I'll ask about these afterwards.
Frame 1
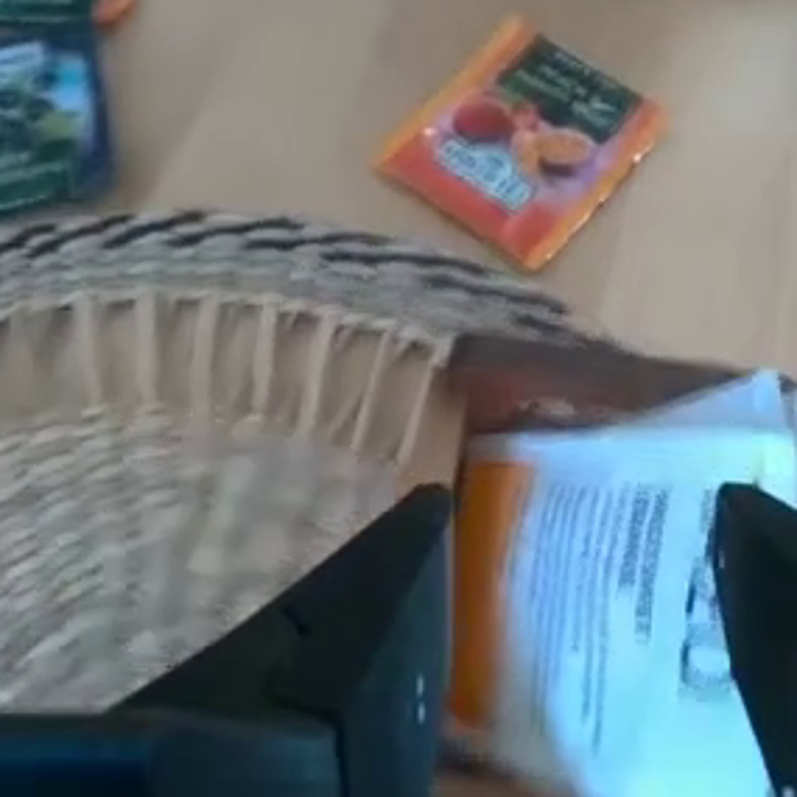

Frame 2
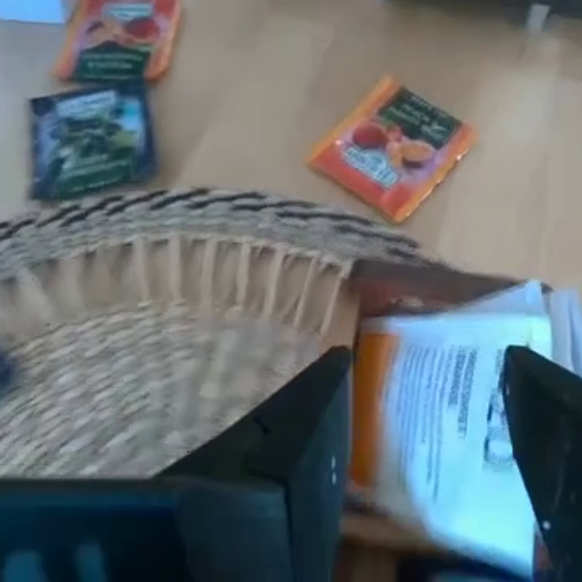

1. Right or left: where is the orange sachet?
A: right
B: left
A
